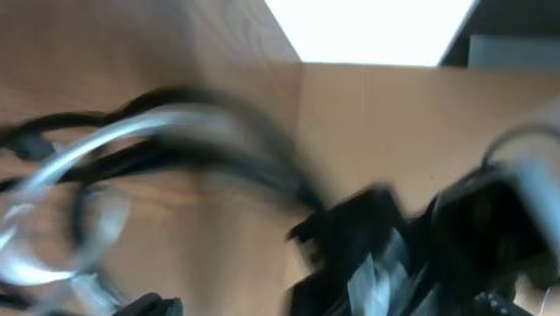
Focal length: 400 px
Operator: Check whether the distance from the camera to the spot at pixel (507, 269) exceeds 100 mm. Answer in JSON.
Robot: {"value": true}
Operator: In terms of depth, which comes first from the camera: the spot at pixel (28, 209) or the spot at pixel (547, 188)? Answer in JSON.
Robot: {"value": "spot at pixel (547, 188)"}
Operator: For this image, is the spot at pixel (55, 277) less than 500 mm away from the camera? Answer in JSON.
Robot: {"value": true}
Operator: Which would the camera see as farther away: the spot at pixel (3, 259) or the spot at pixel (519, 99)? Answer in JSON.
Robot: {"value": "spot at pixel (519, 99)"}
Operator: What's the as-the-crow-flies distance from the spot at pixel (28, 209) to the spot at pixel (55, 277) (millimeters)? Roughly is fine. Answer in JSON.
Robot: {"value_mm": 55}
